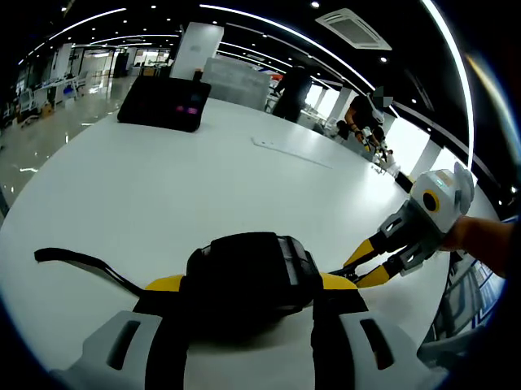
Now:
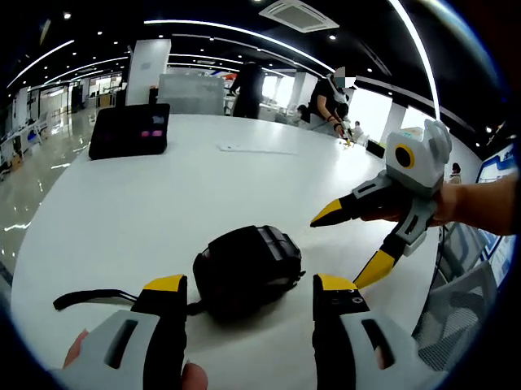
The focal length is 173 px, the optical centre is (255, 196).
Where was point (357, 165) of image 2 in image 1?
[384, 193]
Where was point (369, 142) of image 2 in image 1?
[399, 174]
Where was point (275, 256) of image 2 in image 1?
[291, 277]
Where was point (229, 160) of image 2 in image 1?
[259, 156]
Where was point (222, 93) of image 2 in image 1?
[266, 91]
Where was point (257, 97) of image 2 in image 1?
[299, 102]
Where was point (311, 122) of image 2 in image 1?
[348, 140]
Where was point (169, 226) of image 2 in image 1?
[180, 207]
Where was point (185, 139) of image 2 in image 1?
[219, 125]
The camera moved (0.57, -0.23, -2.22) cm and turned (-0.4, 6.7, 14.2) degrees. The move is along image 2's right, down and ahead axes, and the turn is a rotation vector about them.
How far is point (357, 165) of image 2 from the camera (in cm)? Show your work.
Same point in image 1: (384, 193)
Lens distortion: too large to triangulate
Depth by eye ≈ 76.1 cm
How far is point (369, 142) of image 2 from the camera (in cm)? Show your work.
Same point in image 1: (399, 174)
Lens distortion: too large to triangulate
Depth by eye ≈ 164.6 cm
